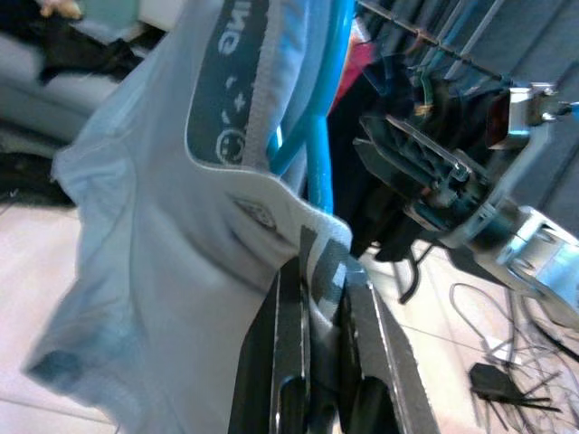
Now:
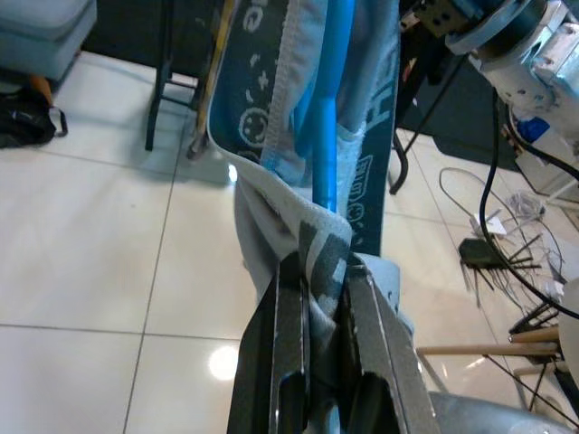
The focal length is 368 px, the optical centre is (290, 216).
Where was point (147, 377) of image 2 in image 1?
out of view
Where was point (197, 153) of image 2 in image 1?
hidden
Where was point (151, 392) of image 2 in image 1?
out of view
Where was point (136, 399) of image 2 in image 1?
out of view
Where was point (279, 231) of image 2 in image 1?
on the gripper
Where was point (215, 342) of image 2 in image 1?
out of view
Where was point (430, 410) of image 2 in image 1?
on the gripper
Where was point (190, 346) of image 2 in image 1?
out of view
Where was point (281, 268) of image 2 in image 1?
on the gripper
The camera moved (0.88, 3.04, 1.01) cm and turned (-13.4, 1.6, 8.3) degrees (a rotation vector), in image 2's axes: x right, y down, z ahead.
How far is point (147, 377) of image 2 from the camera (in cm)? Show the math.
In image 1: out of view, so can't triangulate
Estimated depth ≈ 88.2 cm
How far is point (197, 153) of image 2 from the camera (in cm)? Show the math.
In image 1: hidden, so can't triangulate
Estimated depth ≈ 129.5 cm
